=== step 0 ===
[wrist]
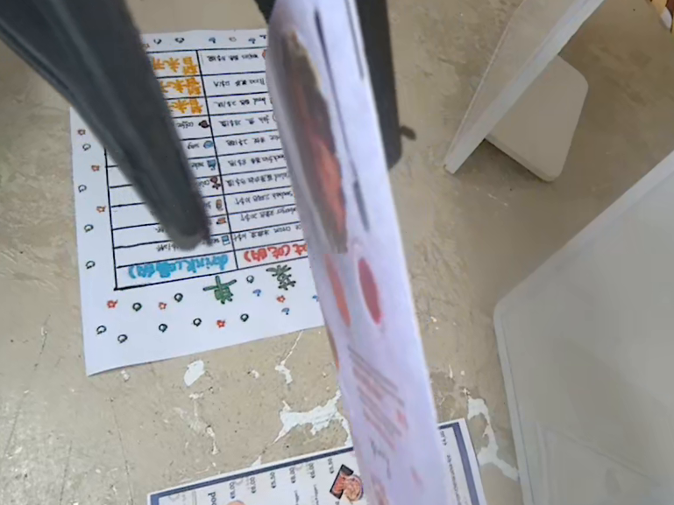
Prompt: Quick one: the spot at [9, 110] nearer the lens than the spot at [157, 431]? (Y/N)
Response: N

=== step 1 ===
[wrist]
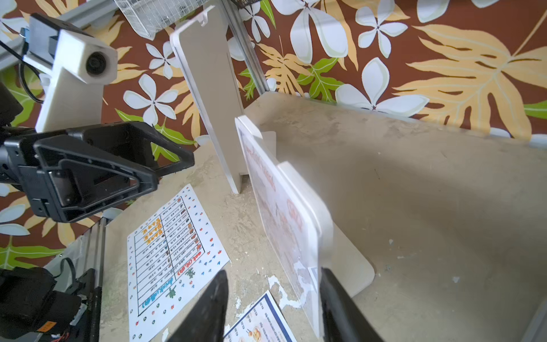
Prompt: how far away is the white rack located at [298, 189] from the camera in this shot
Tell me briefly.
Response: 120mm or so.

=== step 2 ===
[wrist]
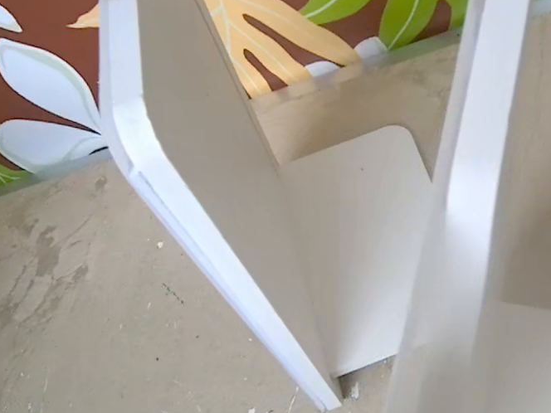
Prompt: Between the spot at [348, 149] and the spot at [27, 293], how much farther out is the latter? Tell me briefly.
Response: By about 128mm.

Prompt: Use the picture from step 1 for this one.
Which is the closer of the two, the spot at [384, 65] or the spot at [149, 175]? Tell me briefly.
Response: Closer: the spot at [149, 175]

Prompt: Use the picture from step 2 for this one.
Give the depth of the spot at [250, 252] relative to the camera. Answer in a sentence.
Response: Its depth is about 219mm.

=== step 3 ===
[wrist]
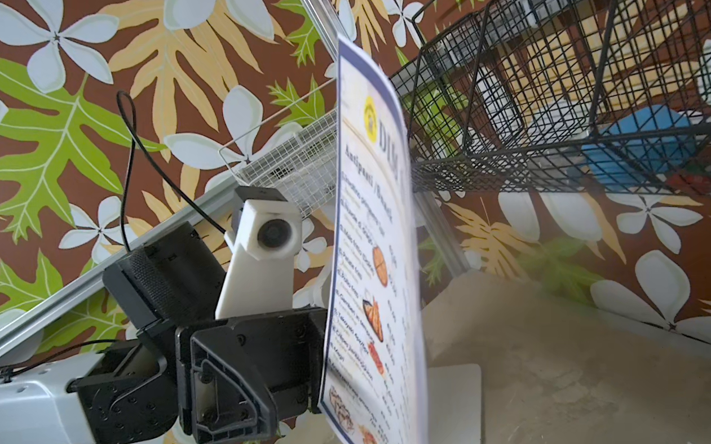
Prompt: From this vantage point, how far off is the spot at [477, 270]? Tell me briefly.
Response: Depth: 801mm.

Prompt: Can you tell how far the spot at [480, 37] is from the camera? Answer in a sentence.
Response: It's about 397mm away.

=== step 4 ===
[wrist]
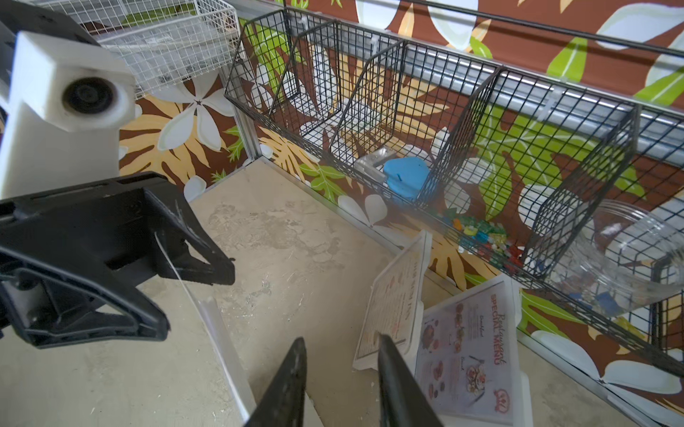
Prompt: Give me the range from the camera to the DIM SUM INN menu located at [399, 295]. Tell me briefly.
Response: 345mm, roughly.

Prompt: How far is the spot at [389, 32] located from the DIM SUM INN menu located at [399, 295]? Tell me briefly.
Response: About 338mm.

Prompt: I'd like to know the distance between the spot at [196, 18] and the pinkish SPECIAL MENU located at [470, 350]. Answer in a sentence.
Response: That's roughly 732mm.

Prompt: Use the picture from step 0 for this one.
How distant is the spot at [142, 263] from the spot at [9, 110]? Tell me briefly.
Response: Approximately 171mm.

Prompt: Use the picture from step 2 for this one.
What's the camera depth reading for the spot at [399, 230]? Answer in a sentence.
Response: It's 350mm away.

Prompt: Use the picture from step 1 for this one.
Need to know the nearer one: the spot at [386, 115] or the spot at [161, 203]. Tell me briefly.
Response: Going with the spot at [386, 115].

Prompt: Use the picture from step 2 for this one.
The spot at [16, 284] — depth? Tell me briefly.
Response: 548mm.

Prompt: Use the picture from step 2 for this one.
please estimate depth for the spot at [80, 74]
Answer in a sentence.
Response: It's 532mm away.

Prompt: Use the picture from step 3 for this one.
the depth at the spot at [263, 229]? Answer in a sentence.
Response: Its depth is about 252mm.

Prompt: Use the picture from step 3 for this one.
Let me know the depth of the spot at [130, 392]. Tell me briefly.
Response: Depth: 309mm.

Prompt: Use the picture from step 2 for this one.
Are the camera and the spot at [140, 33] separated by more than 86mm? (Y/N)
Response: Y

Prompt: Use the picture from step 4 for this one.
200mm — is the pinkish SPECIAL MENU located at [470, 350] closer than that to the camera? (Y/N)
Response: N

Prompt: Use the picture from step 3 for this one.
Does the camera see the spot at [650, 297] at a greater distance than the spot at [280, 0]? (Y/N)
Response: N

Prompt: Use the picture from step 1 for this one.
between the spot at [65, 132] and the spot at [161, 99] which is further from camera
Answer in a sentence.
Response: It's the spot at [161, 99].

